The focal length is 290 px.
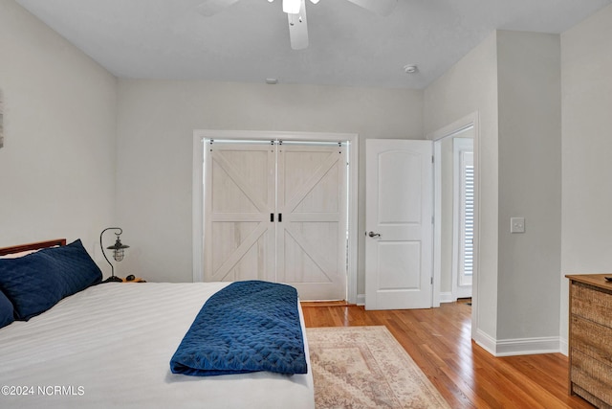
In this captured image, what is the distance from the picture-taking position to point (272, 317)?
4.91 feet

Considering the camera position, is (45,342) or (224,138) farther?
(224,138)

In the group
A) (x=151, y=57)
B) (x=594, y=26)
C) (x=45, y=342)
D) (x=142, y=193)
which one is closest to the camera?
(x=45, y=342)

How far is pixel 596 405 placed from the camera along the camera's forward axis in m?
1.77

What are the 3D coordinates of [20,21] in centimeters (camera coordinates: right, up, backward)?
(-211, 135, -213)

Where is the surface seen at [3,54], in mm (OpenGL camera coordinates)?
(-2107, 1045, -2008)

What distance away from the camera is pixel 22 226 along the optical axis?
217 centimetres

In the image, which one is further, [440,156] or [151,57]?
[440,156]

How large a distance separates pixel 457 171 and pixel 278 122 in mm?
2419

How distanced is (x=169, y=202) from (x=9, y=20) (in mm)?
1942

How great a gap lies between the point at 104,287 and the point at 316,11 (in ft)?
8.60

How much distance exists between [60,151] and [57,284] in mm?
1316

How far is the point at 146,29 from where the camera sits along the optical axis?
2408 millimetres

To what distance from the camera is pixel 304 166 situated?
365 centimetres

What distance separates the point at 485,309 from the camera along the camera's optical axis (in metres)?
2.55

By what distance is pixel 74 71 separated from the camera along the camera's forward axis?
2.69 metres

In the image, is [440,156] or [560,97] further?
[440,156]

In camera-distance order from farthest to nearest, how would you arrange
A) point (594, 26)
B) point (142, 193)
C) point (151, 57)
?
point (142, 193)
point (151, 57)
point (594, 26)

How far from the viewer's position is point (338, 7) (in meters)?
2.12

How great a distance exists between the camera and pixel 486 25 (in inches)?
92.3

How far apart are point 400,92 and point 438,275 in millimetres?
2334

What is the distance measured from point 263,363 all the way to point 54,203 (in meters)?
2.50

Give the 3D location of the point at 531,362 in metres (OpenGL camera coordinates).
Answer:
(1.80, -1.26, -2.31)
